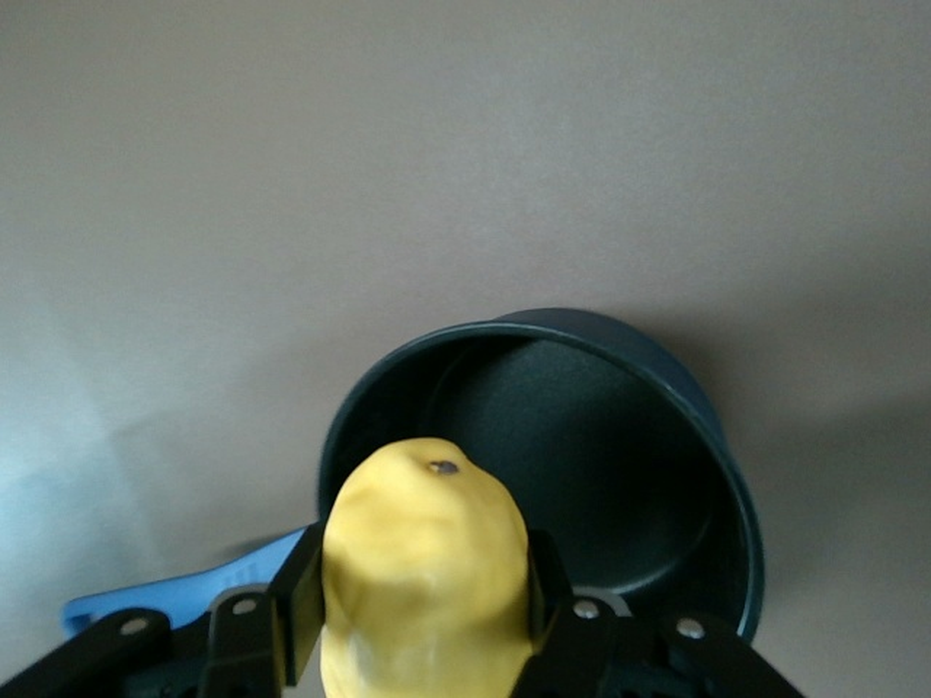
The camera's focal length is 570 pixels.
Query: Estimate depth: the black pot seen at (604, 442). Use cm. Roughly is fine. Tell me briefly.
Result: The black pot seen at (604, 442) appears at a camera distance of 28 cm.
